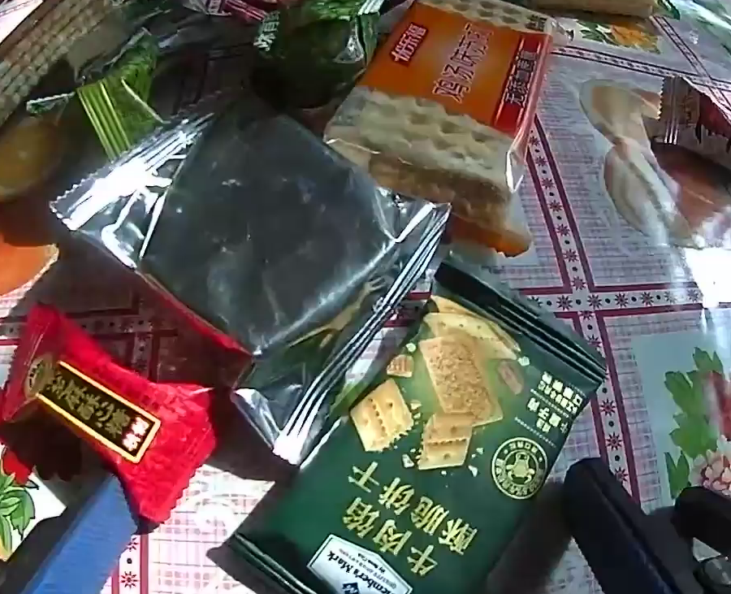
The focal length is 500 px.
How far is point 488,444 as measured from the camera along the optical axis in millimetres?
105

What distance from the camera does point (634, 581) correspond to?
69 mm

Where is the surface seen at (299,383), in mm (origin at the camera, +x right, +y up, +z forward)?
(-15, -19, 110)

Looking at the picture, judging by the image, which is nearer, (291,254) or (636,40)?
(291,254)

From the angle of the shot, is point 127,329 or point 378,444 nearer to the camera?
point 378,444

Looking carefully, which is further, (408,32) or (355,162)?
(408,32)

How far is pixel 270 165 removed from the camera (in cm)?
12.2

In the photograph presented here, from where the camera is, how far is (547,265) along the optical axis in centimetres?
13.9

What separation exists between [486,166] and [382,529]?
0.095m

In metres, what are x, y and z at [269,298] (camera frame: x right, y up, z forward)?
(-0.021, 0.000, 0.106)

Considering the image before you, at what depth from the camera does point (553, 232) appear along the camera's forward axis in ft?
0.474

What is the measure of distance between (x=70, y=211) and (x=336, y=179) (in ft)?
0.227

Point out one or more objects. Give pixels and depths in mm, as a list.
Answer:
- silver foil pouch [266, 260]: 110 mm
- red candy packet [112, 410]: 97 mm
- green cracker packet [421, 479]: 101 mm
- orange cracker pack [453, 89]: 143 mm

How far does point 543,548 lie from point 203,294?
0.098m

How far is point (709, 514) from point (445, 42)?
0.529ft

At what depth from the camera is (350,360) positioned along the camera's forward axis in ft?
0.386

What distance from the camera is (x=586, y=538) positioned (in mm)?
92

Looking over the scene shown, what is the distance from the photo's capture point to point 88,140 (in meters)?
0.127
